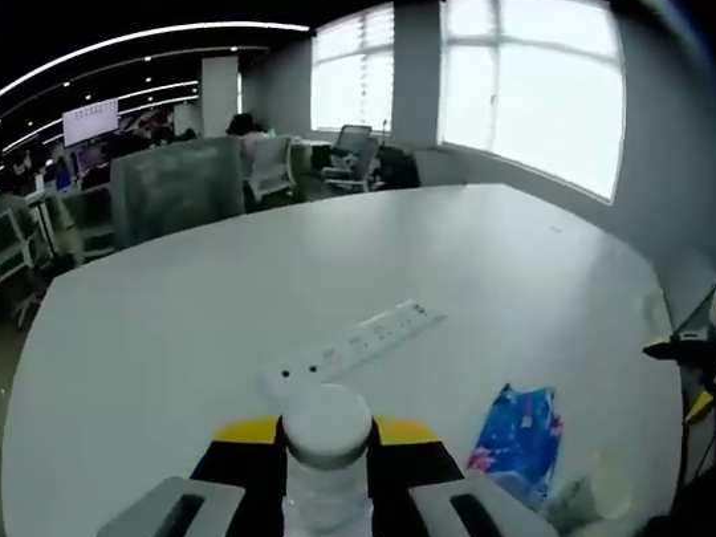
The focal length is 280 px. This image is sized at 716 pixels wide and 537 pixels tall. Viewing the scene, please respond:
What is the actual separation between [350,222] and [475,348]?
1.425ft

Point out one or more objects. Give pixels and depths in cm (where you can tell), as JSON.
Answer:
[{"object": "pale round worktop", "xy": [194, 320], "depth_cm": 38.1}, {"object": "white cap", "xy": [325, 459], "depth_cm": 7.8}, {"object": "long white power strip", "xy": [350, 344], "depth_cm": 35.5}, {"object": "white paper cup", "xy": [592, 491]}, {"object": "blue patterned tissue pack", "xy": [517, 436], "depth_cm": 21.7}]

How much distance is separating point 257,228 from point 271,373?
427 millimetres

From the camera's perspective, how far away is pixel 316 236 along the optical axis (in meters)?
0.608

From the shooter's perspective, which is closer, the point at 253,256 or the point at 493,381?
the point at 493,381

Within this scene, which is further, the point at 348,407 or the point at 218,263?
the point at 218,263

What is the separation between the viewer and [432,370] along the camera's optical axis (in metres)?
0.318

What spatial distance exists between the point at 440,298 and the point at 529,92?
2.224 metres

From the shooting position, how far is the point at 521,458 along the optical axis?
0.638ft

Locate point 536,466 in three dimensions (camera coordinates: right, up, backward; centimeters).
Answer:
(18.1, -19.1, -18.5)

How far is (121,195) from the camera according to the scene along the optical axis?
0.654 metres

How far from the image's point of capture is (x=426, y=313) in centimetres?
40.5

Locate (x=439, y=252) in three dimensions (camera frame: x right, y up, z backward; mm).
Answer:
(166, 33, -559)

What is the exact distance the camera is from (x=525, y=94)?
1629 millimetres

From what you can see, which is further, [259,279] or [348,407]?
[259,279]

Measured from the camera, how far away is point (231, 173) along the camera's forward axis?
781mm

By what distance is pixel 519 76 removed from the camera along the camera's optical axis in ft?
5.242

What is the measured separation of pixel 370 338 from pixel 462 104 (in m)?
2.615
